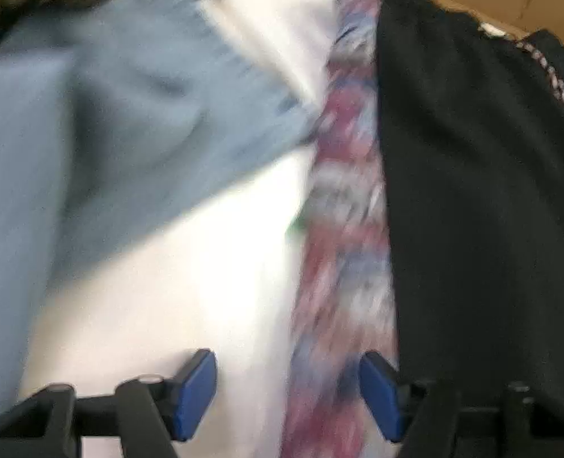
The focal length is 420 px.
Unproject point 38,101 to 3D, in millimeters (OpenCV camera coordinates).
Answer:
(-105, -58, 154)

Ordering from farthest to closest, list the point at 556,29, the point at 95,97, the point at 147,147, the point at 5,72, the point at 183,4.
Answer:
the point at 556,29
the point at 183,4
the point at 147,147
the point at 95,97
the point at 5,72

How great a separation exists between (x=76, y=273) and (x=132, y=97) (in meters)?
0.10

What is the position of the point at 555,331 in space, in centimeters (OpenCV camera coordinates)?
(15.9, 5.7, 20.0)

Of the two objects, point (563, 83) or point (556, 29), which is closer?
point (563, 83)

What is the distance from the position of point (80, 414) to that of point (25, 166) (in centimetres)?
11.4

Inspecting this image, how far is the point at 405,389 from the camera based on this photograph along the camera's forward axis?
3.91 inches

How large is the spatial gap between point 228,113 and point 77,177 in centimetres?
10.0

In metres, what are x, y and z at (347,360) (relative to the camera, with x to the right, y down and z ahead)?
(0.027, 0.054, 0.165)

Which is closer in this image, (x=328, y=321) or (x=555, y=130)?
(x=328, y=321)

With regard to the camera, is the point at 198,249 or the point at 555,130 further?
the point at 555,130

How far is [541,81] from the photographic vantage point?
0.33 m

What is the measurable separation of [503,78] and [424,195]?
195 mm

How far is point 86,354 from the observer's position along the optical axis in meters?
0.16

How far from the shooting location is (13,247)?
14.4 cm

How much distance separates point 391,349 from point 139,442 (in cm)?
12.9

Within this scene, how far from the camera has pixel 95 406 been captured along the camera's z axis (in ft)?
0.28

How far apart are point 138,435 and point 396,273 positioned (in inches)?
5.96

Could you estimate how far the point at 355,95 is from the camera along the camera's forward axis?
0.26 meters

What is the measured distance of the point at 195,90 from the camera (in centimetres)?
24.8

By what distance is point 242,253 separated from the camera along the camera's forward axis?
0.21 meters

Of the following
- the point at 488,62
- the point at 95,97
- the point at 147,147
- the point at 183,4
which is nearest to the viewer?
the point at 95,97

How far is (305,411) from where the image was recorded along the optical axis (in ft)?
0.50
